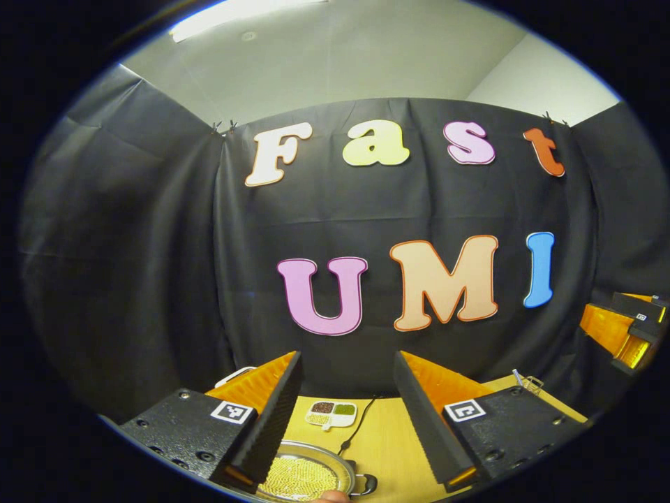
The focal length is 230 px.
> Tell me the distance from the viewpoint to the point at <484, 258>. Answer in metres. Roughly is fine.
Around 0.60 m.
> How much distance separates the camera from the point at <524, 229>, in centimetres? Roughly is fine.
Looks like 58 cm.
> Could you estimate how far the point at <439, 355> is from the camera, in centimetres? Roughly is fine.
The camera is 60 cm from the point at <439, 355>.
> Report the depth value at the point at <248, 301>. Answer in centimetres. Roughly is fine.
The point at <248, 301> sits about 75 cm away.
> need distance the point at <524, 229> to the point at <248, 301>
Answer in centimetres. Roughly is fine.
About 104 cm, straight-line.
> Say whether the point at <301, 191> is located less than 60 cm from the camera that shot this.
no
